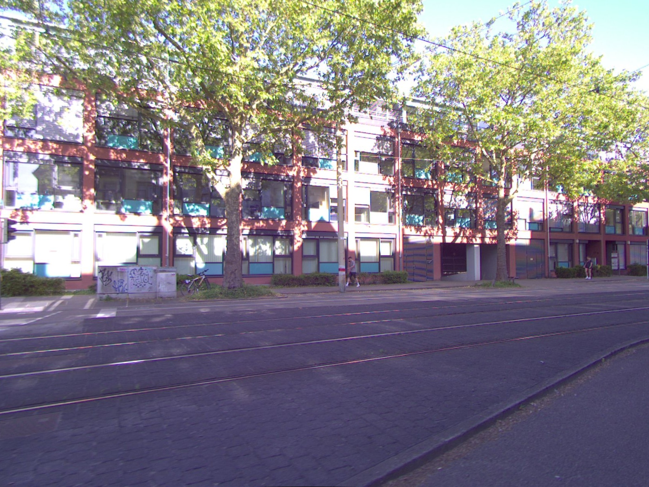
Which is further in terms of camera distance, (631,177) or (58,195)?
(631,177)

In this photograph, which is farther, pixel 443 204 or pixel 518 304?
pixel 443 204

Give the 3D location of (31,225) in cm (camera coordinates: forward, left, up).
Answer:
(1846, 1387, 83)

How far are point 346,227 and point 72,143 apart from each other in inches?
620

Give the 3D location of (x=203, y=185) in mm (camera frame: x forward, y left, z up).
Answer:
(26531, 8133, 3716)

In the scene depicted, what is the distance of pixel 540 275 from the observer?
31.0m

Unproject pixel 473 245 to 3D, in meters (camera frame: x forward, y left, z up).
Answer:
(31.15, -11.45, -0.17)

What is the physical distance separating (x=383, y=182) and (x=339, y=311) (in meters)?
18.4

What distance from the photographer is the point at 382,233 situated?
2720cm

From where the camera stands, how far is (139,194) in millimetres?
24651

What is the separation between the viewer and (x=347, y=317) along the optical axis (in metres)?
9.29

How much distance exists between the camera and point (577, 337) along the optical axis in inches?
266

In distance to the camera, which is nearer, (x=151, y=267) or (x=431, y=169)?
(x=151, y=267)

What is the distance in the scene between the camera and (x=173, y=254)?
21.6 metres

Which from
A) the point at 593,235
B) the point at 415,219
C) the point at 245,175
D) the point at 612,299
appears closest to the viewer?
the point at 612,299

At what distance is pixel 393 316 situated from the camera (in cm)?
921

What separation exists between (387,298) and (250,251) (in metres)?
11.1

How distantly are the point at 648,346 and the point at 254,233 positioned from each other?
19.8 m

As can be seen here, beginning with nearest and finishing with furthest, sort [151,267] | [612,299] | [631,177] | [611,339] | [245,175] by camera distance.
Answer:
[611,339] → [612,299] → [151,267] → [245,175] → [631,177]

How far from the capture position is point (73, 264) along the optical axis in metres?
19.4

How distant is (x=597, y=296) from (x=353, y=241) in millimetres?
14731

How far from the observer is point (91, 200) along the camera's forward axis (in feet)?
64.6

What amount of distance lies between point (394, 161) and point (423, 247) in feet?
20.4
